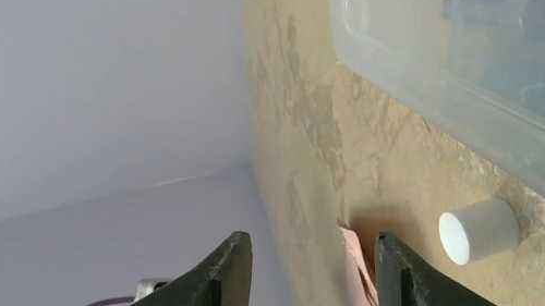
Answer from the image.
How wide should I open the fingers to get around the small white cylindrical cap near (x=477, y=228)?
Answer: 1.8 centimeters.
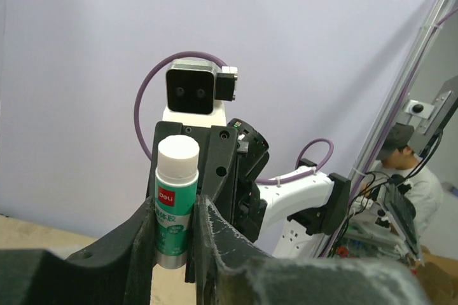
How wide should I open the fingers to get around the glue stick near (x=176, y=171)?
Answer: 1.7 centimeters.
